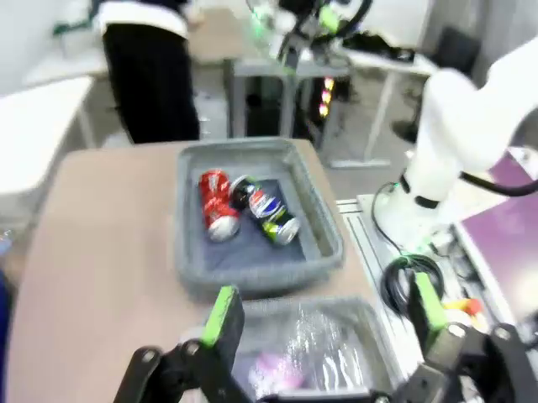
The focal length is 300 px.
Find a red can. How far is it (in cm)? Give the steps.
Location: (221, 217)
Edges: (218, 198), (225, 240)
Span in the image = √((225 - 218)² + (240 - 198)²) = 43 px
True span ≈ 6.9 cm
Depth = focal length × true span / span in the image = 300 × 6.9 / 43 = 48.1 cm
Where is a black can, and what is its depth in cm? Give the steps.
Location: (279, 224)
Edges: (233, 182), (294, 237)
Span in the image = √((294 - 233)² + (237 - 182)²) = 82 px
True span ≈ 13.9 cm
Depth = focal length × true span / span in the image = 300 × 13.9 / 82 = 50.9 cm
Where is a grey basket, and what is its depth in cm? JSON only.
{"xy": [275, 270], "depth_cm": 37.8}
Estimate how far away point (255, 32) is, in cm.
175.3
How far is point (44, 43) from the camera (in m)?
1.60
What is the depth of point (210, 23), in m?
1.66
